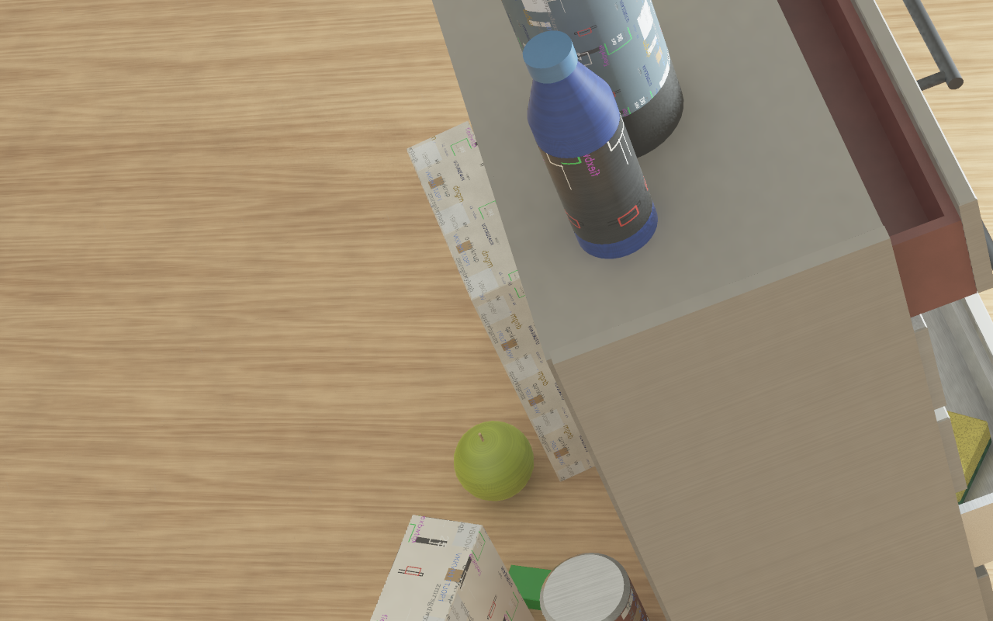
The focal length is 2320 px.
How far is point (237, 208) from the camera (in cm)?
236.6
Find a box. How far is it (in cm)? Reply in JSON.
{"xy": [496, 286], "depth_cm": 184.2}
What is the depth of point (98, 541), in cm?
215.3
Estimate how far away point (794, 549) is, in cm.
163.5
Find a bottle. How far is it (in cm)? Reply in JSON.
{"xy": [587, 150], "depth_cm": 139.0}
